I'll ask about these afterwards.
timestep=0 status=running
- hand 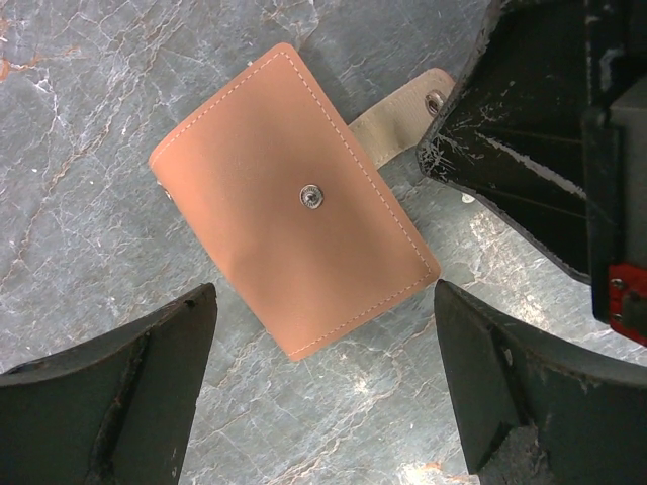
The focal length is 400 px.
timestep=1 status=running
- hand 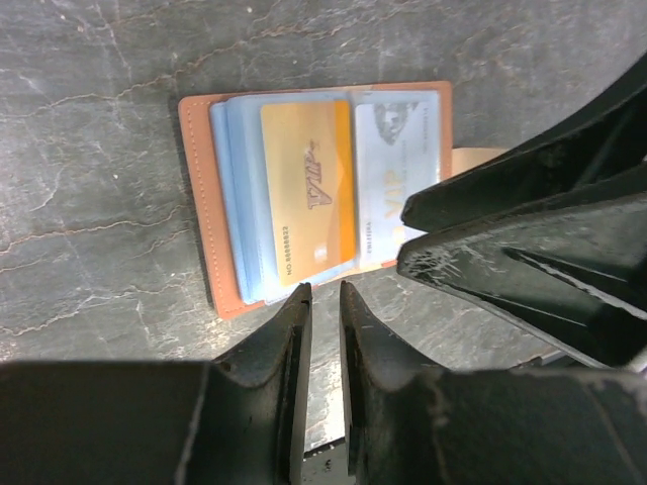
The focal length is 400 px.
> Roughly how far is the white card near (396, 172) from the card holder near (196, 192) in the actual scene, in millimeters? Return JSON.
{"answer_mm": 110}
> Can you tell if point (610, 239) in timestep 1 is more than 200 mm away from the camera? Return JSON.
{"answer": false}
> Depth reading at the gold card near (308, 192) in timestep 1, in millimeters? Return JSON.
{"answer_mm": 197}
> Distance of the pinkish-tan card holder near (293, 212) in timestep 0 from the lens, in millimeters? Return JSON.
{"answer_mm": 153}
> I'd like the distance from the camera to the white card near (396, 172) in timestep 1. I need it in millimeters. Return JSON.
{"answer_mm": 225}
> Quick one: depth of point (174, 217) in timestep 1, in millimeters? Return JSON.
{"answer_mm": 178}
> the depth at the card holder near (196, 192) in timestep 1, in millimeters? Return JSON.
{"answer_mm": 176}
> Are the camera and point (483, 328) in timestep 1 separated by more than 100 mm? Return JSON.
{"answer": true}
